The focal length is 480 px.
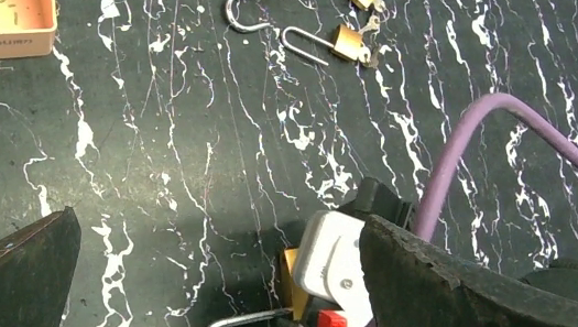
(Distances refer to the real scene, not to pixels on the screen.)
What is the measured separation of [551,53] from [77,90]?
603 millimetres

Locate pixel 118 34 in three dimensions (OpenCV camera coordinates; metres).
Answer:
(-0.136, -0.103, 0.364)

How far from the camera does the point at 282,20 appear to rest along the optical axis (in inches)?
17.77

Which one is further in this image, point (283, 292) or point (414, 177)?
point (414, 177)

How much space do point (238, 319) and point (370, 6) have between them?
13.46 inches

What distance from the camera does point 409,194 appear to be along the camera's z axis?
49.4 centimetres

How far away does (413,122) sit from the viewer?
20.28 inches

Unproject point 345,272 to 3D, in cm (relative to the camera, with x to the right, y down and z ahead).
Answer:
(2.5, 5.1, 22.9)

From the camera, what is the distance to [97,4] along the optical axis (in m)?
0.359

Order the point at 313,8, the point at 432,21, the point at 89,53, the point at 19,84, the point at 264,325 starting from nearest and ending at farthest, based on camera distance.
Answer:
the point at 19,84 → the point at 89,53 → the point at 264,325 → the point at 313,8 → the point at 432,21

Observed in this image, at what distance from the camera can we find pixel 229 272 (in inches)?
14.92

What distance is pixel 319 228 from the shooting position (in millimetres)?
233

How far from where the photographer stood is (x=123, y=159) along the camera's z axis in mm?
350

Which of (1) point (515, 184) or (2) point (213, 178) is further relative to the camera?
(1) point (515, 184)

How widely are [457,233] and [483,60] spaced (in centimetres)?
21.6

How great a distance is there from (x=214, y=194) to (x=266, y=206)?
0.161 ft

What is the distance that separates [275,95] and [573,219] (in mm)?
422

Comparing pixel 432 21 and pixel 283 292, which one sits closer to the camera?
pixel 283 292

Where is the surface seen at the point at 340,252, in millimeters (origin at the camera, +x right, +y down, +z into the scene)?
(23, 42, 230)

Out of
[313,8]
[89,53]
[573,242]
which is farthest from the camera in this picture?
[573,242]

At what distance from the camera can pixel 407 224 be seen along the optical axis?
1.059 ft

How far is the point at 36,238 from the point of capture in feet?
0.355

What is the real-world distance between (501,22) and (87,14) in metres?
0.501
